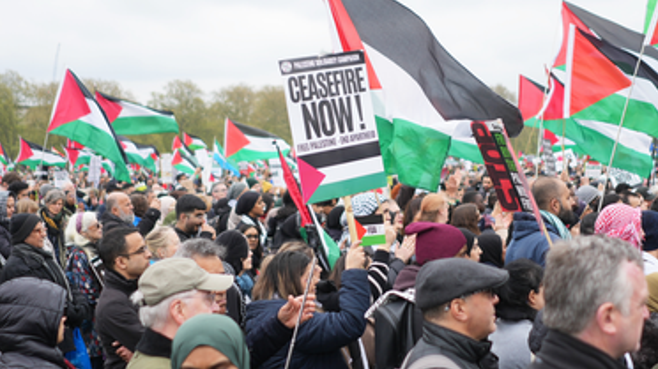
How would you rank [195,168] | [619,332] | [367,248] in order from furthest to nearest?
[195,168] → [367,248] → [619,332]

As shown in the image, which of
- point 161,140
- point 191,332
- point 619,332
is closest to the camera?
point 619,332

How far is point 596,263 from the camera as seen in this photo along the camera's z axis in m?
2.30

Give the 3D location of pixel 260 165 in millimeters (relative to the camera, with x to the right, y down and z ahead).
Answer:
(-3902, -1166, 43925)

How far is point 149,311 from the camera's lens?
12.0 feet

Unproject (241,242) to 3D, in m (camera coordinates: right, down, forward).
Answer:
(-0.80, 0.54, 7.07)

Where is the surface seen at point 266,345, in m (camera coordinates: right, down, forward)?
(-0.34, 0.88, 4.19)

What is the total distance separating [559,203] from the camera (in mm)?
6346

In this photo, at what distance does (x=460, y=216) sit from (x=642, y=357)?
3.40 m

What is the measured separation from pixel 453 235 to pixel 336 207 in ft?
11.7

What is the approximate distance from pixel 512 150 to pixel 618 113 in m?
4.95

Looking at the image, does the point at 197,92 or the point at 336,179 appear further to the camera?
the point at 197,92

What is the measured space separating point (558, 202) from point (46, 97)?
65742 mm

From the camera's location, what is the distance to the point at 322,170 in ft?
15.3

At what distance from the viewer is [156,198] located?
14.1 meters

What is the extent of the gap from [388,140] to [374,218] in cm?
69

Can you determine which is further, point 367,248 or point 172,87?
point 172,87

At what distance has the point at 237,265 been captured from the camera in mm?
7155

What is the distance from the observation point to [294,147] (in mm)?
4571

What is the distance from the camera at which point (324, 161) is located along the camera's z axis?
467 centimetres

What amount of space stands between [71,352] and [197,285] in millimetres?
3357

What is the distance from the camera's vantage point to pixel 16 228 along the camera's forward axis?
7122mm

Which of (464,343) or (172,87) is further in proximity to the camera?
(172,87)
